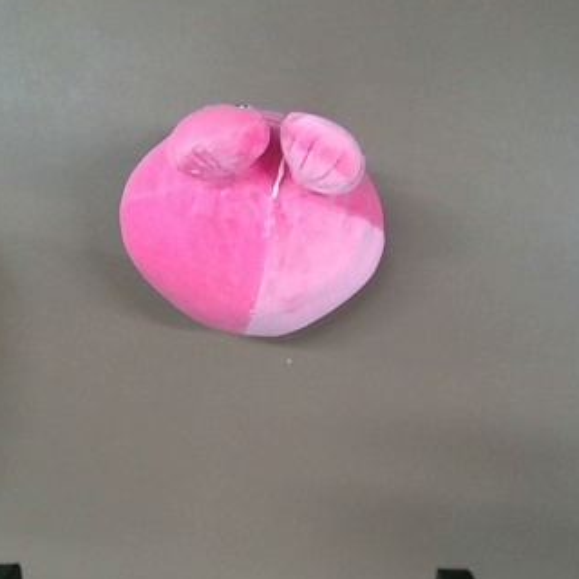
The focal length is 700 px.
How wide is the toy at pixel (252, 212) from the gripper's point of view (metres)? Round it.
0.19 metres
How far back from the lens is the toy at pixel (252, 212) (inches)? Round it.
17 inches
